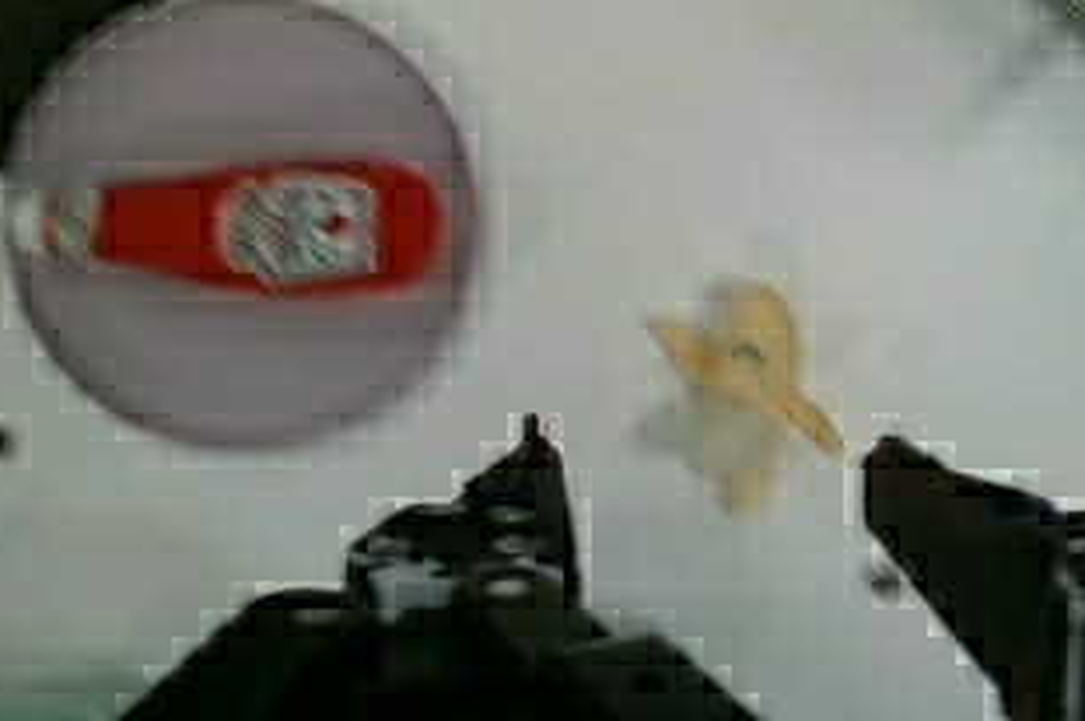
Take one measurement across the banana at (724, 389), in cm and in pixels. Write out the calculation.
Actual size ≈ 10.0 cm
Edges: (687, 319), (772, 480)
Size in the image = √((772 − 687)² + (480 − 319)²) = 182 px
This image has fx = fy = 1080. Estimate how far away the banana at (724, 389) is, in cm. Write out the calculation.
Depth = focal length × actual size / size in the image = 1080 × 10.0 / 182 = 59.3 cm
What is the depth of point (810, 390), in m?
0.590
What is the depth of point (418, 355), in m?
0.576
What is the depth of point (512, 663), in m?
0.094
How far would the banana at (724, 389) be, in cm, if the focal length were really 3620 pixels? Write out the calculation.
Depth = focal length × actual size / size in the image = 3620 × 10.0 / 182 = 198.9 cm
